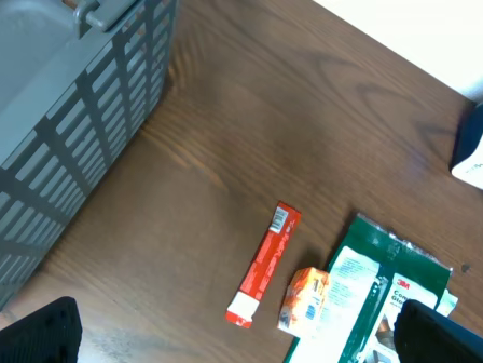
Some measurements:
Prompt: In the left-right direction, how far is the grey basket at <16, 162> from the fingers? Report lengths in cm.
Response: 12.8 cm to the left.

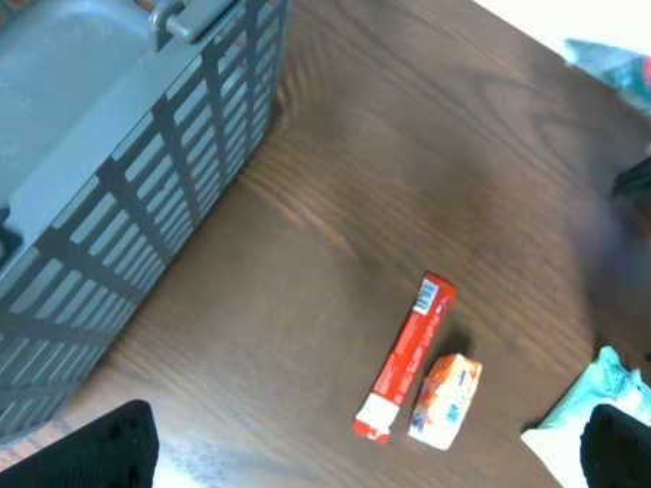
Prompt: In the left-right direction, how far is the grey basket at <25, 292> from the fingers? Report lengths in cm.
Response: 14.9 cm to the left.

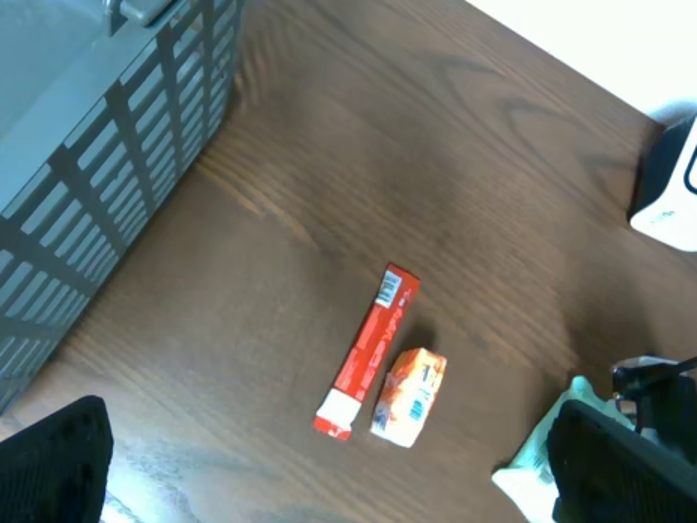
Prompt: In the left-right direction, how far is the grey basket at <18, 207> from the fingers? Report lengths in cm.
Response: 12.7 cm to the left.

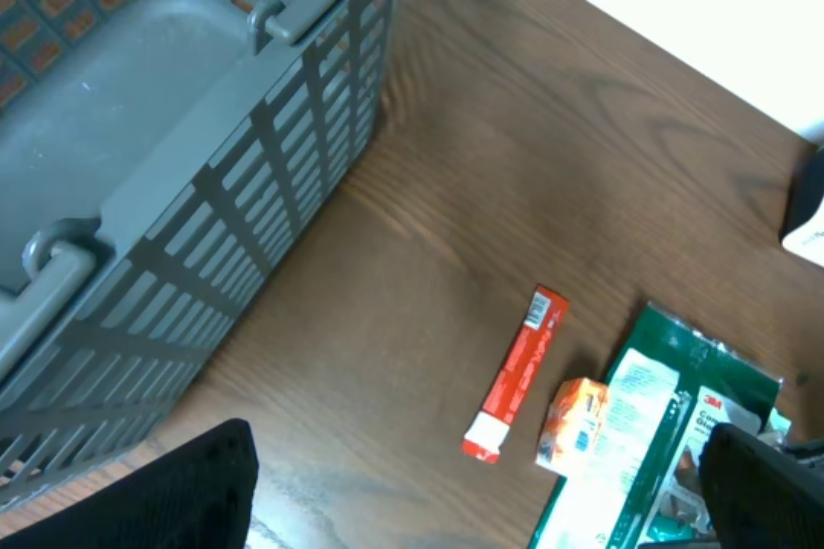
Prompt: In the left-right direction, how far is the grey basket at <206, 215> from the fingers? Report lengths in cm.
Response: 12.5 cm to the left.

